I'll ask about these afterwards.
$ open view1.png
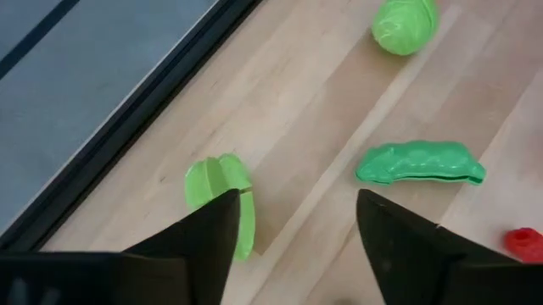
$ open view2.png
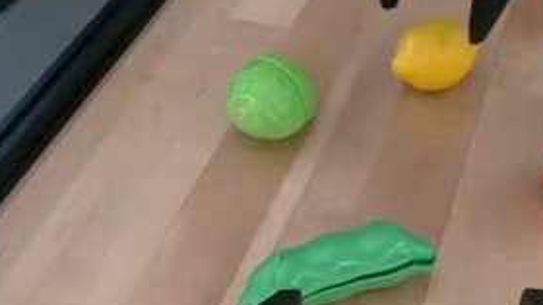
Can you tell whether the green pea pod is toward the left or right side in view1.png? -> right
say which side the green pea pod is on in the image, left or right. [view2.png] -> right
